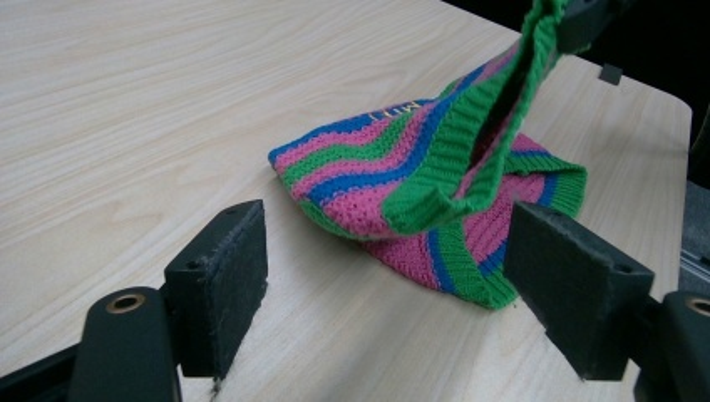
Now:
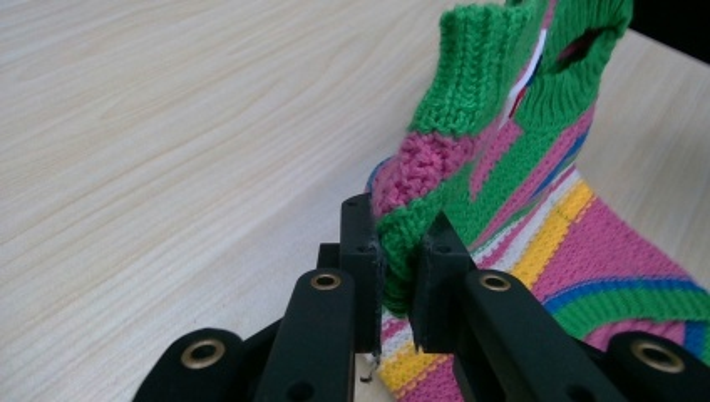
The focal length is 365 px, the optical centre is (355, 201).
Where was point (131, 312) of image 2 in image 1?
[86, 164]
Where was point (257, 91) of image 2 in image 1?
[206, 42]
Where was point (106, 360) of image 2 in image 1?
[61, 192]
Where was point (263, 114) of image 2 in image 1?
[211, 56]
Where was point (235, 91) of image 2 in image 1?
[187, 41]
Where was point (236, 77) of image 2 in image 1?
[189, 33]
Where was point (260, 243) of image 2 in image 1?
[203, 129]
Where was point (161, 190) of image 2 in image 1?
[118, 94]
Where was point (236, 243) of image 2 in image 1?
[183, 128]
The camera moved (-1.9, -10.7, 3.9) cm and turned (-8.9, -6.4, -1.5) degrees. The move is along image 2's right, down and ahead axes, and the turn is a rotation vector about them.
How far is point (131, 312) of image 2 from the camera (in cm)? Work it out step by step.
Match in image 1: (86, 164)
Lens distortion: small
With the camera's turn undone = (86, 164) rotated by (8.9, 6.4, 1.5) degrees = (140, 104)
Parallax in y = 104 - 312 = -208 px
Pixels from centre = 104 - 201 = -97 px
Depth = (focal length × move down - pixels from centre × move ahead) / parallax = (365 × (-10.7) - (-97) × 3.9) / (-208) = (-3905.5 - (-378.3)) / (-208) = -3527.2 / (-208) = 17.0 cm
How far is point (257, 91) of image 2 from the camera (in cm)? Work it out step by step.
Match in image 1: (206, 42)
Lens distortion: small
With the camera's turn undone = (206, 42) rotated by (8.9, 6.4, 1.5) degrees = (246, -26)
Parallax in y = -26 - 91 = -117 px
Pixels from centre = -26 - 201 = -227 px
Depth = (focal length × move down - pixels from centre × move ahead) / parallax = (365 × (-10.7) - (-227) × 3.9) / (-117) = (-3905.5 - (-885.3)) / (-117) = -3020.2 / (-117) = 25.8 cm
